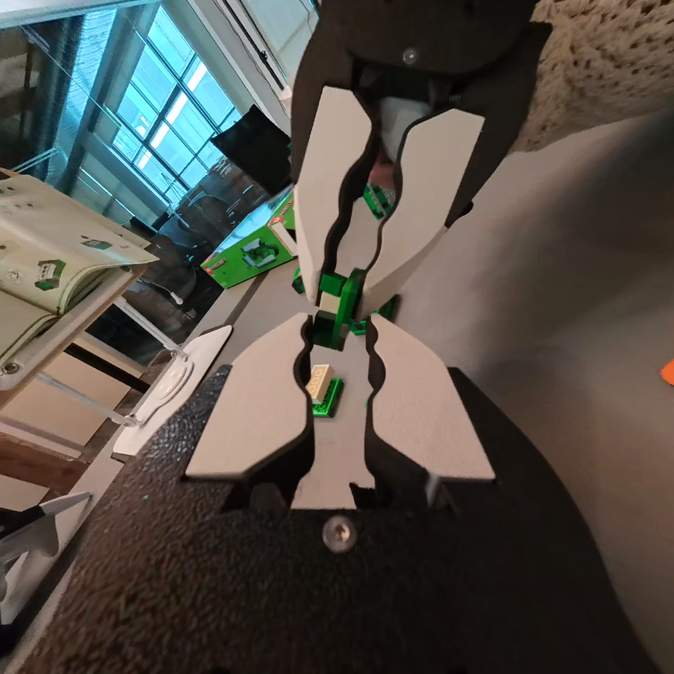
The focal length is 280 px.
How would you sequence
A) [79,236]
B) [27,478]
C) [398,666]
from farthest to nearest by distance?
[27,478] → [79,236] → [398,666]

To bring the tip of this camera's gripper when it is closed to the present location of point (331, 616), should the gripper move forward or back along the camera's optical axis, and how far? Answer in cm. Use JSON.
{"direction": "back", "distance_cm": 10.3}

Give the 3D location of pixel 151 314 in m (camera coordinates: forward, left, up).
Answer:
(3.598, 2.356, 0.284)

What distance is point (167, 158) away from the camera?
4.959m

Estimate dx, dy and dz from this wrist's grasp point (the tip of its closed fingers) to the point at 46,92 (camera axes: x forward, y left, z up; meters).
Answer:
(3.349, 3.593, 3.011)

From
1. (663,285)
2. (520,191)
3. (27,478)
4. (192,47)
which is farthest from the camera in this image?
(192,47)

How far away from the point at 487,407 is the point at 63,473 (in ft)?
8.595

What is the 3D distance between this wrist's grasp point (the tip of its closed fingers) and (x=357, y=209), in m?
0.413

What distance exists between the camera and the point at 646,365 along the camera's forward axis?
0.413ft

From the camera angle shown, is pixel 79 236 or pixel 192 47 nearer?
pixel 79 236

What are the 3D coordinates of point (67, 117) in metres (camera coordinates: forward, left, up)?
(3.972, 3.779, 3.089)

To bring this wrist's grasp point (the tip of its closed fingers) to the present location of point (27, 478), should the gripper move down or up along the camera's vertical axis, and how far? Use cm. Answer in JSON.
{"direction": "down", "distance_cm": 85.3}

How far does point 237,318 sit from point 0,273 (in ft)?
0.905

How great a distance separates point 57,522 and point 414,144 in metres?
0.606

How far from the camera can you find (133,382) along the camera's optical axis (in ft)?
4.482

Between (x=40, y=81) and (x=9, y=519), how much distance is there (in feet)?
18.236

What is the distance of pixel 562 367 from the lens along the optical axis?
0.145m

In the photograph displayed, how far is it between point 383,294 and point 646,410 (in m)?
0.118

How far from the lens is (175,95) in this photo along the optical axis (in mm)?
4153

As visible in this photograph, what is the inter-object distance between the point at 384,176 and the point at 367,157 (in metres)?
0.048

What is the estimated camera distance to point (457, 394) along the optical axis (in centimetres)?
8.4

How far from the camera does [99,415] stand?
3.061m

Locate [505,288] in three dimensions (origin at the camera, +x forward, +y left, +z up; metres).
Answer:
(0.199, -0.118, 0.034)

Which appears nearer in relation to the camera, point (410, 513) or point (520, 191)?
point (410, 513)

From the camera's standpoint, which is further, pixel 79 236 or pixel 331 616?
pixel 79 236

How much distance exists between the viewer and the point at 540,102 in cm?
16.3

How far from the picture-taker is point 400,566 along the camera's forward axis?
46mm
